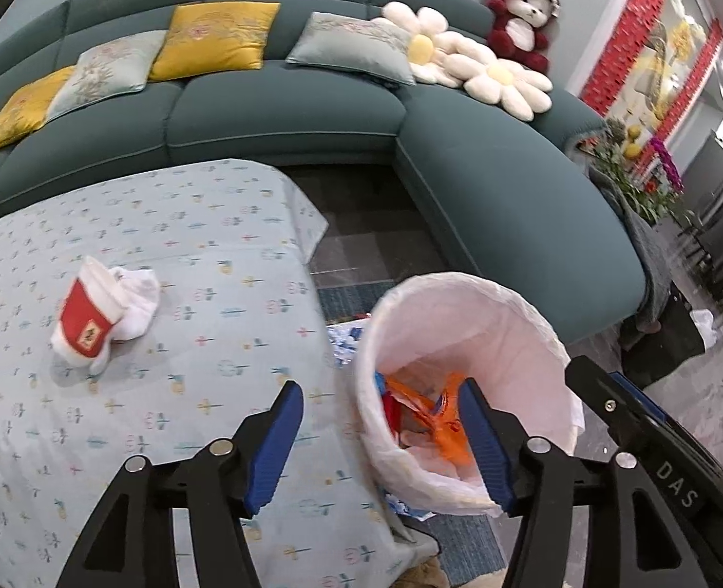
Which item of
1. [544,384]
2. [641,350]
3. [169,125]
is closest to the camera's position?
[544,384]

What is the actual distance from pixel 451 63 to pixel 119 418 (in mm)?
1491

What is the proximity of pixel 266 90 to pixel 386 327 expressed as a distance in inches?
31.13

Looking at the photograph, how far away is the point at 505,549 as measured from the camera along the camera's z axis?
20.28 inches

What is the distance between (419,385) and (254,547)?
1.164 feet

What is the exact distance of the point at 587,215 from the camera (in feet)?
2.163

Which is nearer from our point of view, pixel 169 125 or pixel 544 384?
pixel 544 384

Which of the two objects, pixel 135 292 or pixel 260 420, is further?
pixel 135 292

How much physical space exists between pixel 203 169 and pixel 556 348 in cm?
53.2

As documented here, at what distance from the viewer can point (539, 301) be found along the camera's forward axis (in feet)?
1.641

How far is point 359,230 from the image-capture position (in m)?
1.027

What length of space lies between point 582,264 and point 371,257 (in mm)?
606

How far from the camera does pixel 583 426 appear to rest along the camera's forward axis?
25.3 cm

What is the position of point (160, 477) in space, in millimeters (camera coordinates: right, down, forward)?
(-57, 50, 64)

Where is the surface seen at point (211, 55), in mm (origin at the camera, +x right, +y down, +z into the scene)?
(-487, -755, 708)

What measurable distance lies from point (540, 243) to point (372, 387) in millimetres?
490

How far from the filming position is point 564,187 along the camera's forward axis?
2.327 ft

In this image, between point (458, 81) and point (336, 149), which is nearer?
point (336, 149)

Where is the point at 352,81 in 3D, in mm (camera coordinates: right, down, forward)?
(-37, -659, 826)

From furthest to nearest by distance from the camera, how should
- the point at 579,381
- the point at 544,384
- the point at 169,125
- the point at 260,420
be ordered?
the point at 169,125
the point at 544,384
the point at 579,381
the point at 260,420

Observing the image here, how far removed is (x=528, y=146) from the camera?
0.820m

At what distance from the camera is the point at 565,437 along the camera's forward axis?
249mm

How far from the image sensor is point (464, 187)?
64.6 centimetres
